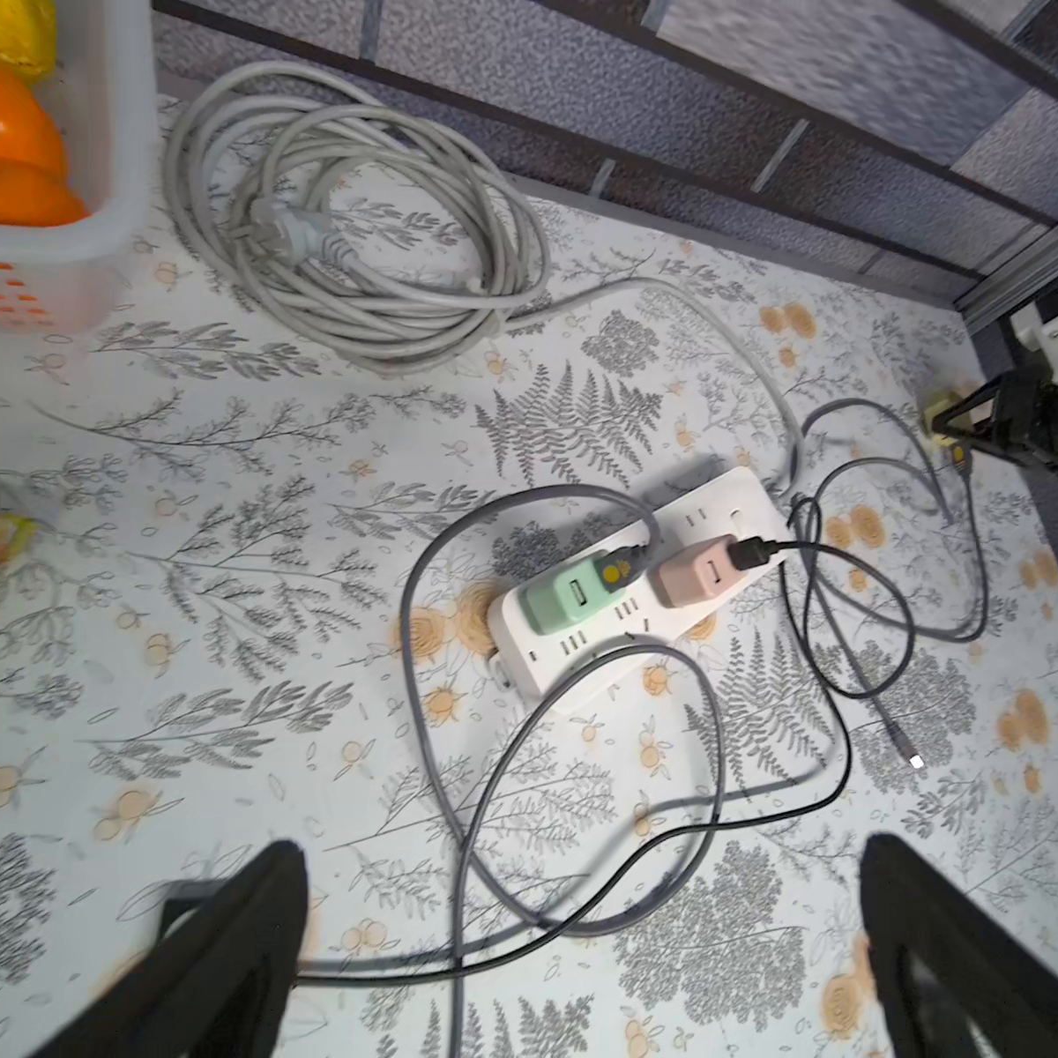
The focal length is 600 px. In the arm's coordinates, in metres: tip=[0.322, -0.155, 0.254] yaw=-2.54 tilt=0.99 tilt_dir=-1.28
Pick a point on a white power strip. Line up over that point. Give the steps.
White power strip: at (728, 509)
Spot straight below the gripper: (369, 840)
Offset right in the image ≈ 0.213 m
Offset up in the image ≈ 0.198 m
Image right, in the arm's axes = (cos(yaw), sin(yaw)) = (cos(-2.54), sin(-2.54)) = (-0.824, -0.566)
Image up, in the arm's axes = (-sin(yaw), cos(yaw)) = (0.566, -0.824)
Move = offset right × image right + offset up × image up = 0.213 × (-0.824, -0.566) + 0.198 × (0.566, -0.824) = (-0.063, -0.284) m
Target = tip + move = (0.322, -0.155) + (-0.063, -0.284) = (0.259, -0.439) m
Distance to move = √((-0.063)² + (-0.284)²) = 0.291 m
Lined up before moving (within 0.02 m)? 0.291 ≥ 0.02, so no
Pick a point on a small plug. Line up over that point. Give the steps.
Small plug: at (699, 575)
Spot straight below the gripper: (369, 840)
Offset right in the image ≈ 0.151 m
Offset up in the image ≈ 0.126 m
Image right, in the arm's axes = (cos(yaw), sin(yaw)) = (cos(-2.54), sin(-2.54)) = (-0.824, -0.566)
Image up, in the arm's axes = (-sin(yaw), cos(yaw)) = (0.566, -0.824)
Move = offset right × image right + offset up × image up = 0.151 × (-0.824, -0.566) + 0.126 × (0.566, -0.824) = (-0.053, -0.189) m
Target = tip + move = (0.322, -0.155) + (-0.053, -0.189) = (0.269, -0.344) m
Distance to move = √((-0.053)² + (-0.189)²) = 0.196 m
Lined up before moving (within 0.02 m)? 0.196 ≥ 0.02, so no
